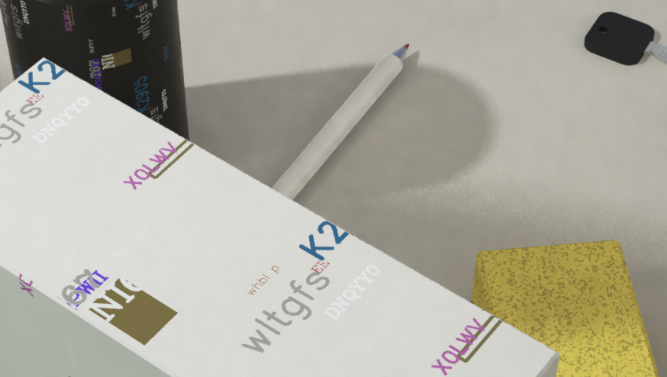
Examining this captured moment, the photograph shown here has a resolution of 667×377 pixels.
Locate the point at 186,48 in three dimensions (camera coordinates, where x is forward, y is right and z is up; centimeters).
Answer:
(77.9, -6.8, 6.5)

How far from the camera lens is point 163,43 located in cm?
66.2

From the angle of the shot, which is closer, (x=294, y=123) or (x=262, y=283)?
(x=262, y=283)

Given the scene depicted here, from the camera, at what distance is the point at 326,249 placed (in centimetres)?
42.7

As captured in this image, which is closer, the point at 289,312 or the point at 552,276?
the point at 289,312

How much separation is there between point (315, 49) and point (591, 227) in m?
0.159

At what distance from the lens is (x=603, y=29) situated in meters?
0.787

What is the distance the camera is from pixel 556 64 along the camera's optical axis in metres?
0.773

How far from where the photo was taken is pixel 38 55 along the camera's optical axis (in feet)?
2.126

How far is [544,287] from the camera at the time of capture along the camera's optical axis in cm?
64.0

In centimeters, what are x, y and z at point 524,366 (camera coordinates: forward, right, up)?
(40.3, 4.6, -4.3)

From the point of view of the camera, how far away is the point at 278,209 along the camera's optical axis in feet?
1.429

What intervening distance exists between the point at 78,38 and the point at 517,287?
0.191m

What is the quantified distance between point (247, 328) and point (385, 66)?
0.361m

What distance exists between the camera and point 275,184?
2.332ft

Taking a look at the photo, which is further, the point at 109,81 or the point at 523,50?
the point at 523,50

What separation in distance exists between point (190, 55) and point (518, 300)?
0.725 ft
